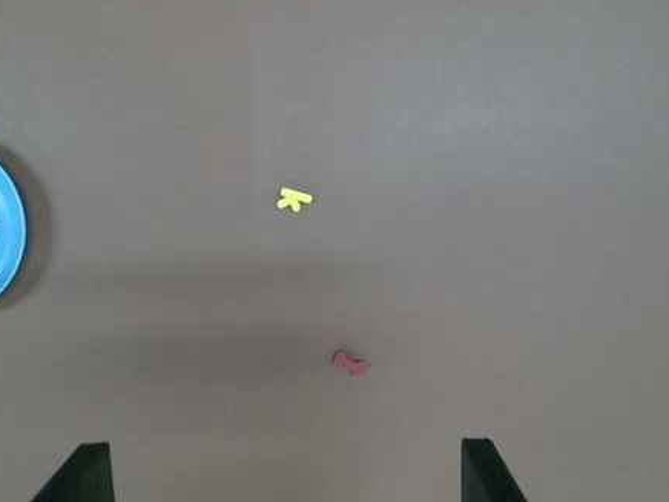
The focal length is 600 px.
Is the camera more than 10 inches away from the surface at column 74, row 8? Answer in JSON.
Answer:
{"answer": true}
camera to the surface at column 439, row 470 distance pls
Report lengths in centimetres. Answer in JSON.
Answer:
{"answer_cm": 66.0}
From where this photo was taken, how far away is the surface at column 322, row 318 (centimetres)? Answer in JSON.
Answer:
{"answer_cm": 64.4}
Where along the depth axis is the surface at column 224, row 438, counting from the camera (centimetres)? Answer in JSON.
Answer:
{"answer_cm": 66.8}
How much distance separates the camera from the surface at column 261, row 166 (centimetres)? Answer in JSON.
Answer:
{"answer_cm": 62.5}
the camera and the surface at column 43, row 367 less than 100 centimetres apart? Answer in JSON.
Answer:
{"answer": true}
